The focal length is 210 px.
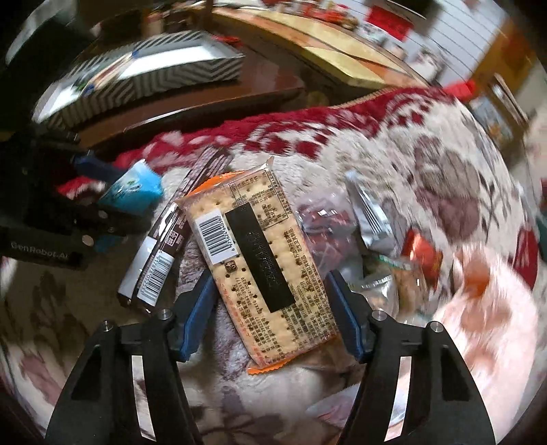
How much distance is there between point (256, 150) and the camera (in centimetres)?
19.8

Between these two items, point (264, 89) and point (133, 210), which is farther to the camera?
point (264, 89)

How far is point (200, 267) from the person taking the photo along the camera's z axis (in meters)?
0.126

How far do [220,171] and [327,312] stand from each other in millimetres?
127

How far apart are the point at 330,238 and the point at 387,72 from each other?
2.299ft

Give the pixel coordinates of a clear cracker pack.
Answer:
[256,260]

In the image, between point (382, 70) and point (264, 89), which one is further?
point (382, 70)

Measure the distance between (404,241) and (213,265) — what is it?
0.192 m

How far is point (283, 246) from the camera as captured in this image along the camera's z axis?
0.351 feet

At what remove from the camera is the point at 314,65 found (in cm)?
39.3

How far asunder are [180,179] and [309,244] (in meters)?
0.110

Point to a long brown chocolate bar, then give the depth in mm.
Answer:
[164, 246], 116 mm

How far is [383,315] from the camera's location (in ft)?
0.238

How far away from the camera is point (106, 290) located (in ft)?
0.368

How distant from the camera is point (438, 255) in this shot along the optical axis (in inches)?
6.75

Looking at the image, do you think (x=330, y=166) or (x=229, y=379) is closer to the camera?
(x=229, y=379)

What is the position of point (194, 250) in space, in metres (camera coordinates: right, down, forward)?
(-0.050, 0.017, 0.130)

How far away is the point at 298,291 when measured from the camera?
0.343 ft

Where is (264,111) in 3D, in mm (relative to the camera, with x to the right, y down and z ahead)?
(-8, -150, 253)
